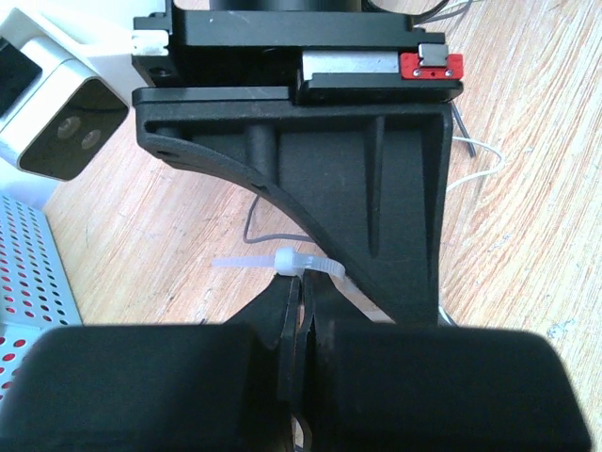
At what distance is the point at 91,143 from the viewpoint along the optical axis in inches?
5.17

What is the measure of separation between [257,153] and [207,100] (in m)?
0.021

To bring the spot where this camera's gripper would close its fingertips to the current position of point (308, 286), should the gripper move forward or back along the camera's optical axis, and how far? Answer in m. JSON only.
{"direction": "back", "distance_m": 0.041}

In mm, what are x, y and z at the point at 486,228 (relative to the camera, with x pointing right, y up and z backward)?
(103, -1, -204)

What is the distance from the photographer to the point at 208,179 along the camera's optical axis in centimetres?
35.5

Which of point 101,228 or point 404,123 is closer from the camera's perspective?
point 404,123

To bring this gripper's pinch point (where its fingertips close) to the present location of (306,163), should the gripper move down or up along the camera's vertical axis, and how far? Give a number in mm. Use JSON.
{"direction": "up", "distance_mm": 39}

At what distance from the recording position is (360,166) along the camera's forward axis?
0.125m

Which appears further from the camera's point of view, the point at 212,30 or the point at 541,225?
the point at 541,225

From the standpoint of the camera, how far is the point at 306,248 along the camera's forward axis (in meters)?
0.263

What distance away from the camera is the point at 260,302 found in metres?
0.096

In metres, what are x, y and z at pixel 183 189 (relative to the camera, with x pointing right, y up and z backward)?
(-0.118, 0.038, -0.370)

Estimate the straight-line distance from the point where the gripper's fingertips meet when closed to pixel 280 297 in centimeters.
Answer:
5.0

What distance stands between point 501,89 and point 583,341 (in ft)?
0.509

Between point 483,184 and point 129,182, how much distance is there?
15.01 inches

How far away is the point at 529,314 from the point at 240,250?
0.200 m

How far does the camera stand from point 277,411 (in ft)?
0.210

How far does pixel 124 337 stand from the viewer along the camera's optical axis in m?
0.034

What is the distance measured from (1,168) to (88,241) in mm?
233

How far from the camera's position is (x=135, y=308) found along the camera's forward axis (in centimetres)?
33.5

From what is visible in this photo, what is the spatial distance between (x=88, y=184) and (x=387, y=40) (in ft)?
1.625

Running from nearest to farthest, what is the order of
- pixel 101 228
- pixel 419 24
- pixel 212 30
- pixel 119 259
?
1. pixel 212 30
2. pixel 419 24
3. pixel 119 259
4. pixel 101 228

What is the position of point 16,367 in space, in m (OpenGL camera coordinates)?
(-0.248, -0.122, -0.317)

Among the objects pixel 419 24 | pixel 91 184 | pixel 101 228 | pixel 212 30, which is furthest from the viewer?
pixel 91 184

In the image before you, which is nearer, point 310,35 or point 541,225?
point 310,35

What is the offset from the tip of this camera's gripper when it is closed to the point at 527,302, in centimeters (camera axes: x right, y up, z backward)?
(11.8, -1.9, -3.0)

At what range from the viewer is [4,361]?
30.5 centimetres
